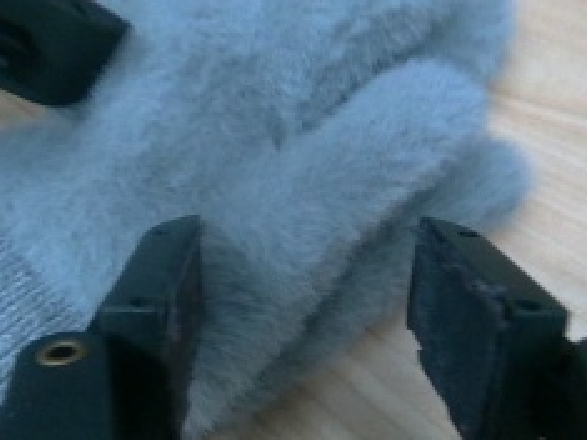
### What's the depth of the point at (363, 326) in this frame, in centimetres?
13.3 centimetres

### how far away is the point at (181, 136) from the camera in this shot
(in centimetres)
12.8 centimetres

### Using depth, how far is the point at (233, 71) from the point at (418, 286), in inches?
2.7 inches

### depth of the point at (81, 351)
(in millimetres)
64 millimetres

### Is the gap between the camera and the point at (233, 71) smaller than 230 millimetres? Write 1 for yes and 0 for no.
1

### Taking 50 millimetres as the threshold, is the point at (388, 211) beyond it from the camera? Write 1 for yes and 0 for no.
1

